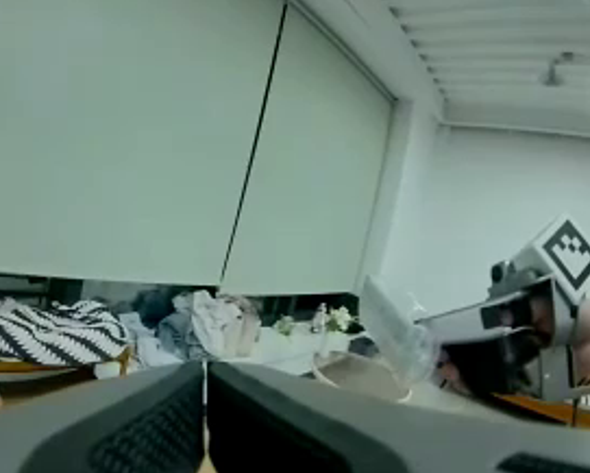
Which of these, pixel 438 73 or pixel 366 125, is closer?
pixel 366 125

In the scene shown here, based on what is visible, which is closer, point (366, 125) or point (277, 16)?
point (277, 16)

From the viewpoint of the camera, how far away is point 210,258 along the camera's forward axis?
179.7 cm

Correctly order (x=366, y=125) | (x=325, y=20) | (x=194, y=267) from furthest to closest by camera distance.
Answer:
(x=366, y=125), (x=325, y=20), (x=194, y=267)

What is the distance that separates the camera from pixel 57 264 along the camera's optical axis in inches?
44.60

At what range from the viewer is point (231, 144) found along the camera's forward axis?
5.682 feet

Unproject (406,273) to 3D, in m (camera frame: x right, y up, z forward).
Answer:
(1.279, -0.428, 3.871)

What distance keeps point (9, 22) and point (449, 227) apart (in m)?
4.203

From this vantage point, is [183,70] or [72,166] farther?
[183,70]

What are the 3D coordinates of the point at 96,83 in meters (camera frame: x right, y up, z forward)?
(-0.781, 0.623, 1.081)

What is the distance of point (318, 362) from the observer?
2.036 metres

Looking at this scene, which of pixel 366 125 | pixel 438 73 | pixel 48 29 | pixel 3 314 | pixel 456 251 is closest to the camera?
pixel 3 314

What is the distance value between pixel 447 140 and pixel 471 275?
158.7 centimetres

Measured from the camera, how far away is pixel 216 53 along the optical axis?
1.507m

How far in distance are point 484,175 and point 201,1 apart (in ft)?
11.686

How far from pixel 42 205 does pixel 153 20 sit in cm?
96.3

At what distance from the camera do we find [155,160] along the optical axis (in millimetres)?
1390

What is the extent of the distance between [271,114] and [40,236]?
1.441m

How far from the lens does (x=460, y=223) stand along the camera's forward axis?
377.7 centimetres

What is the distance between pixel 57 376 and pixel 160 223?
0.820 meters

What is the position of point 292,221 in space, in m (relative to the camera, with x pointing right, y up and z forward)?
(-0.012, 0.105, 2.304)

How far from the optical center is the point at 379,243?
128.99 inches

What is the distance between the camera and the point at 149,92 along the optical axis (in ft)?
4.190
